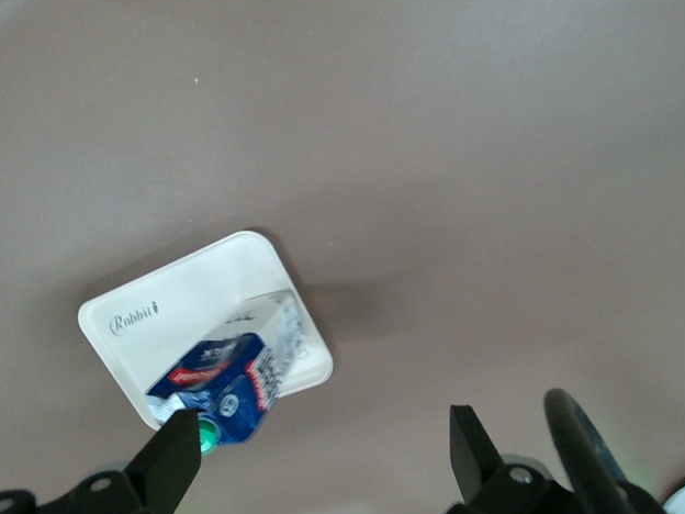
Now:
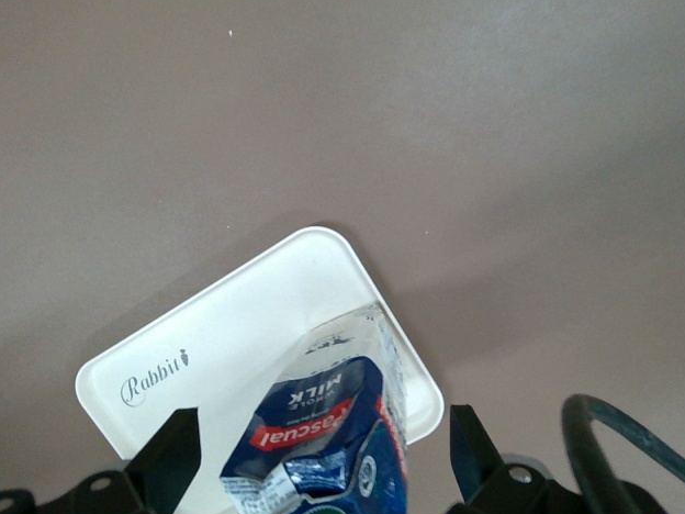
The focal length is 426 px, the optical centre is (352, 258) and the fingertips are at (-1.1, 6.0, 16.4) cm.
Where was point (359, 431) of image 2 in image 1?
[225, 381]
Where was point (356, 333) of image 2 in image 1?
[262, 313]
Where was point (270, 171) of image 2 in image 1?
[221, 186]
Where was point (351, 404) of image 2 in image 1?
[229, 364]
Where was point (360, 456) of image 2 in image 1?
[223, 394]
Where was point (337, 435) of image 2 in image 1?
[211, 382]
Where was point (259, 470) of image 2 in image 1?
[166, 394]
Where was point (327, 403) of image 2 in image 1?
[220, 360]
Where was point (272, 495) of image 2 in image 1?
[169, 407]
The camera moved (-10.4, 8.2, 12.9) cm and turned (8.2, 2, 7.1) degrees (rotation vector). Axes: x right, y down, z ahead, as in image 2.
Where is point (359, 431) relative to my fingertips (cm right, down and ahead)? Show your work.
Match in image 1: (225, 381)
Lens distortion: small
Without the rotation = (225, 381) rotated by (-8.2, -2, -7.1) degrees = (222, 469)
Parallax in x = 222 - 359 = -137 px
Pixels from centre = 222 - 352 = -130 px
Depth = (focal length × move right - pixels from centre × move ahead) / parallax = (426 × (-10.4) - (-130) × 12.9) / (-137) = (-4430.4 - (-1677)) / (-137) = -2753.4 / (-137) = 20.1 cm
Right of the camera = (x - centre x) × depth / focal length = (359 - 352) × 20.1 / 426 = 0.3 cm
Down from the camera = (y - centre y) × depth / focal length = (431 - 258) × 20.1 / 426 = 8.2 cm
From the fingertips = (right, down, depth) - fingertips = (0.3, 8.2, 20.1) - (-1.1, 6.0, 16.4) = (1.4, 2.2, 3.7) cm
Between the fingers? no
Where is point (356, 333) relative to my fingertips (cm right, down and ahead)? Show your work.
Match in image 1: (262, 313)
Lens distortion: small
Without the rotation = (262, 313) rotated by (-8.2, -2, -7.1) degrees = (255, 389)
Parallax in x = 255 - 356 = -101 px
Pixels from centre = 255 - 352 = -97 px
Depth = (focal length × move right - pixels from centre × move ahead) / parallax = (426 × (-10.4) - (-97) × 12.9) / (-101) = (-4430.4 - (-1251.3)) / (-101) = -3179.1 / (-101) = 31.5 cm
Right of the camera = (x - centre x) × depth / focal length = (356 - 352) × 31.5 / 426 = 0.3 cm
Down from the camera = (y - centre y) × depth / focal length = (333 - 258) × 31.5 / 426 = 5.5 cm
From the fingertips = (right, down, depth) - fingertips = (0.3, 5.5, 31.5) - (-1.1, 6.0, 16.4) = (1.4, -0.5, 15.1) cm
Between the fingers? no
